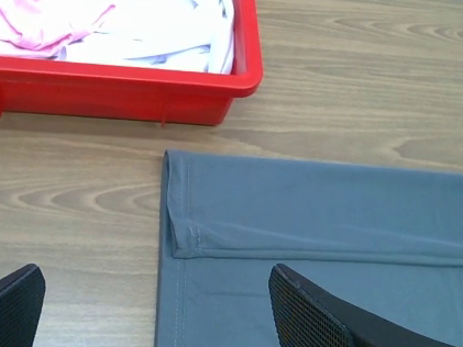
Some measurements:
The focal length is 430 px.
Query: Estimate how much forward motion is left before the fingertips draw level with the grey cloth at column 417, row 246. No need to be exact. Answer in a sentence.
Result: Projected onto the approach axis, the distance from the fingertips to the grey cloth at column 417, row 246 comes to 6 inches.
Query: how much left or right till im lined up with the grey cloth at column 417, row 246
No need to be exact. Answer in a sentence.
Result: Lining my fingers up with the grey cloth at column 417, row 246 takes a sideways move of 9 inches to the right.
